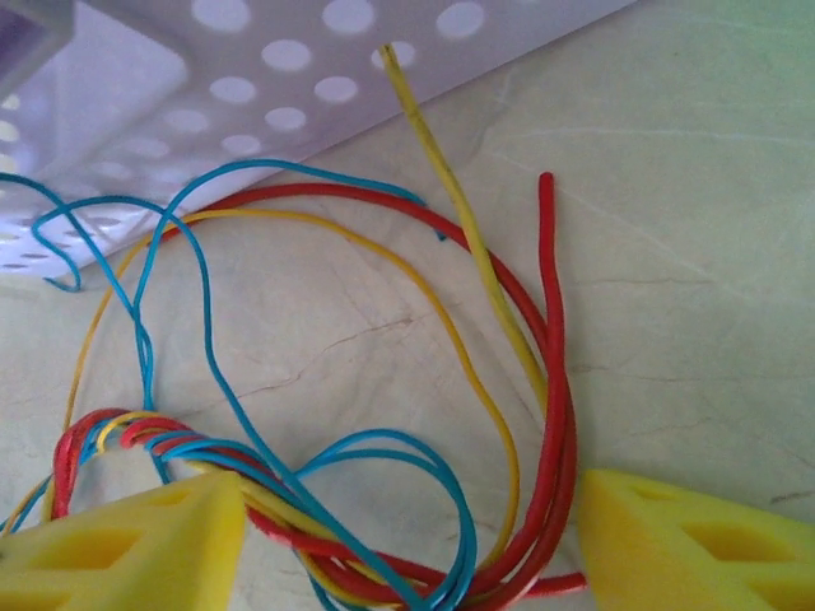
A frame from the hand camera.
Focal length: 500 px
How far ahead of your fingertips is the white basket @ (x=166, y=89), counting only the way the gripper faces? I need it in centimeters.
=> 3.8
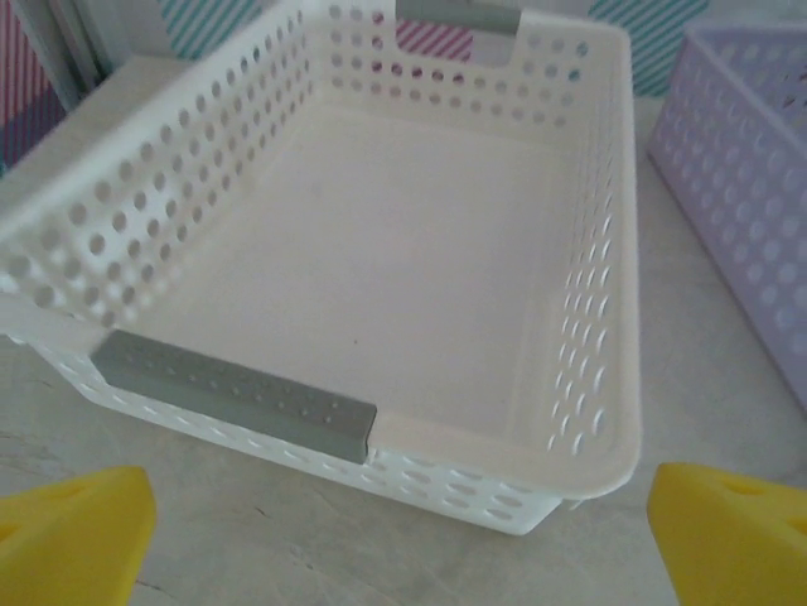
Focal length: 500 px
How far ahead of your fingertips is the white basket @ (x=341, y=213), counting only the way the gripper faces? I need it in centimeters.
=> 22.1
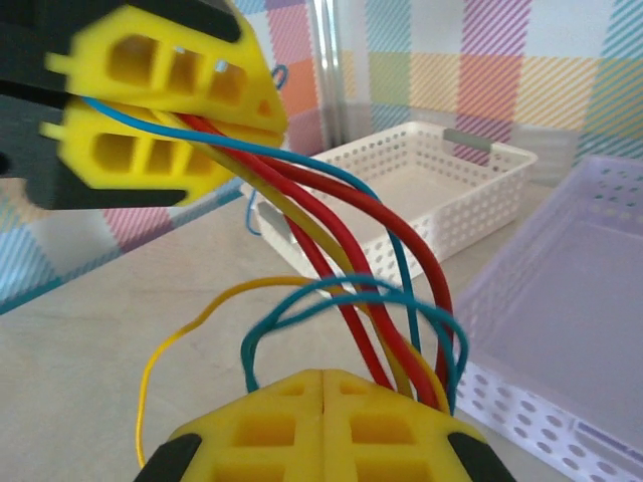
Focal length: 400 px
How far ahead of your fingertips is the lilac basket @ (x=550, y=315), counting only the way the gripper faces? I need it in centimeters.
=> 22.5
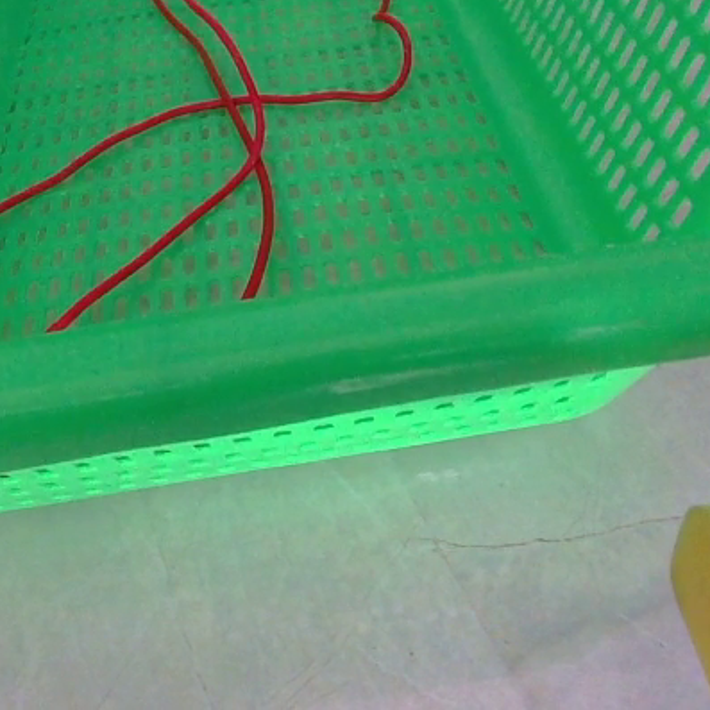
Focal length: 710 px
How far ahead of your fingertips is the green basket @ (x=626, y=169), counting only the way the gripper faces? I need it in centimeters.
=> 11.4
